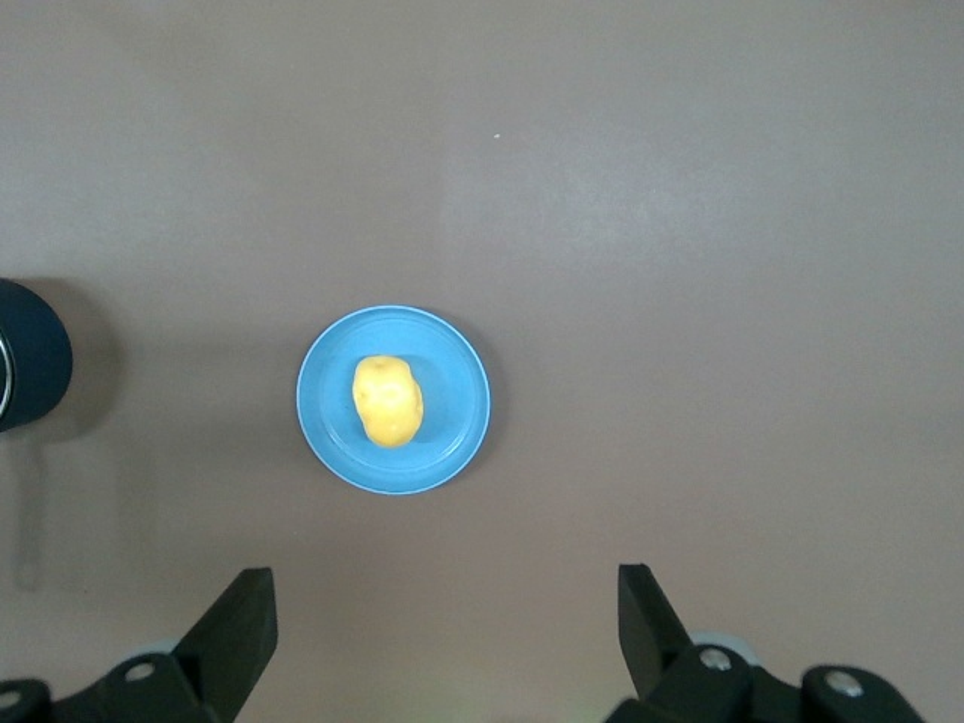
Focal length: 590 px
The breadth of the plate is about 8 inches.
